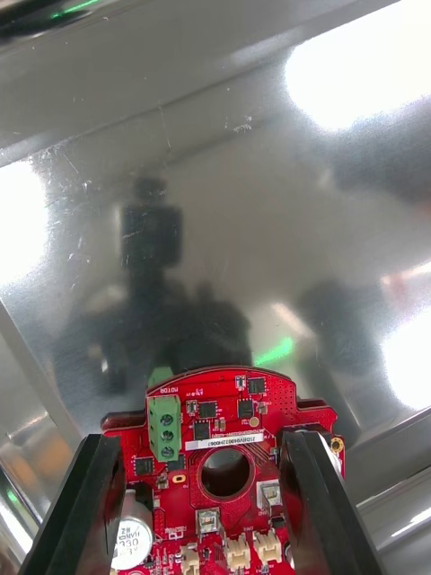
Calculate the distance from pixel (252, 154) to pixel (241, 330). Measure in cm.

6.0 cm

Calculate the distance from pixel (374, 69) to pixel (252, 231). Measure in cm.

6.8 cm

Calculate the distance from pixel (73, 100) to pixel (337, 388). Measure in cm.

13.6 cm

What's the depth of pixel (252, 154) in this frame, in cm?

11.7 cm

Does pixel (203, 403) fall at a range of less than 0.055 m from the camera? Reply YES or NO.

NO

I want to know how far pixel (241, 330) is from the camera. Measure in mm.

126 mm

